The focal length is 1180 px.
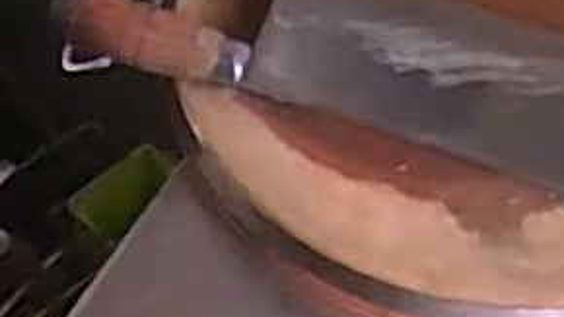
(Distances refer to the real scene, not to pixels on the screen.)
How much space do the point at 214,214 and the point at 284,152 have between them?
0.051m

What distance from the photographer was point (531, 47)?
26.52 inches

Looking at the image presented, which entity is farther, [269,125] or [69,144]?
[69,144]

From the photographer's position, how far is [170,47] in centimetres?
61.6

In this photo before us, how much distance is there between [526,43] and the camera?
67.4 cm

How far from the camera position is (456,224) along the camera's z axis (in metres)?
0.591

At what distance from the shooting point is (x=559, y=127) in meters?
0.664

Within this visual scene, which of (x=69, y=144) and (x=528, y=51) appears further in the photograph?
(x=69, y=144)

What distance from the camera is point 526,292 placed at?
57.5cm

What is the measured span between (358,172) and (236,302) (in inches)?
3.59

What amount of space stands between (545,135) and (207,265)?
204mm

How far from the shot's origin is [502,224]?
0.599 metres

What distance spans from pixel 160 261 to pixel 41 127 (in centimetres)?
47.9

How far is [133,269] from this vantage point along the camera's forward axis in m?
0.599

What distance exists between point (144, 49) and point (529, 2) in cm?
24.4

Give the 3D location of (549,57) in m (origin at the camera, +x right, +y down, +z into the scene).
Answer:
(0.150, -0.057, 0.672)

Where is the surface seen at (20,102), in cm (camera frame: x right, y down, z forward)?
(-22.9, -4.9, 102.6)

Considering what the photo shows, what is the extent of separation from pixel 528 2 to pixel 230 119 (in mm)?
214

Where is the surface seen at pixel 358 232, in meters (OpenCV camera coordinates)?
(0.037, 0.036, 0.576)

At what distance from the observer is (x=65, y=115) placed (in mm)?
1054
